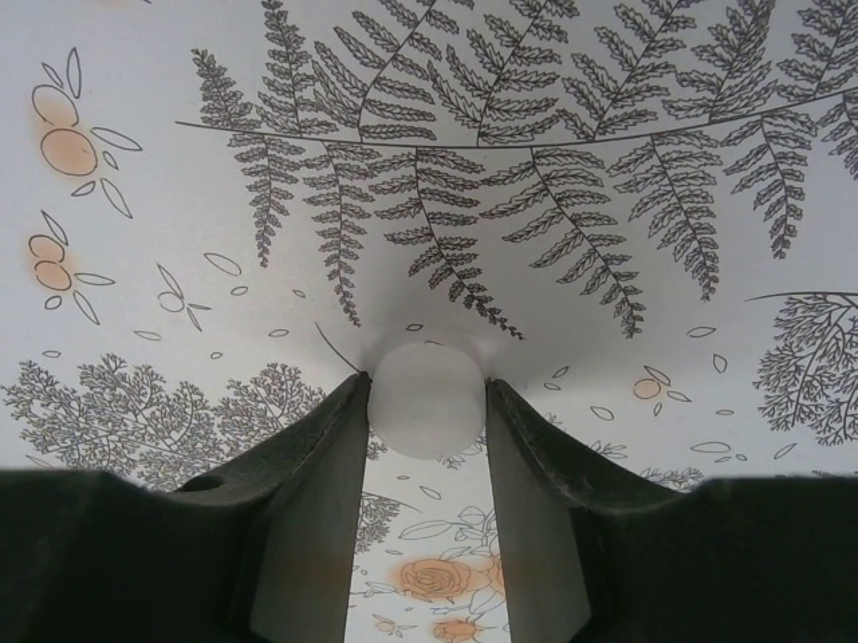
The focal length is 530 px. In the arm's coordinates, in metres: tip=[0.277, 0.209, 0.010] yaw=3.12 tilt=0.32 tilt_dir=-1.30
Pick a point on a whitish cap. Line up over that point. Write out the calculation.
Whitish cap: at (426, 406)
Going straight down, the gripper lands at: (425, 387)
Offset right in the picture ≈ 0.002 m
Offset up in the picture ≈ 0.001 m
Picture right, in the arm's axes = (cos(yaw), sin(yaw)) = (cos(3.12), sin(3.12)) = (-1.000, 0.022)
Picture up, in the arm's axes = (-sin(yaw), cos(yaw)) = (-0.022, -1.000)
Move = offset right · picture right + offset up · picture up = 0.002 · (-1.000, 0.022) + 0.001 · (-0.022, -1.000) = (-0.002, -0.001) m
Target = tip + move = (0.277, 0.209) + (-0.002, -0.001) = (0.275, 0.208) m
Length of the move = √((-0.002)² + (-0.001)²) = 0.002 m
Lined up already (within 0.02 m)? 0.002 < 0.02, so yes
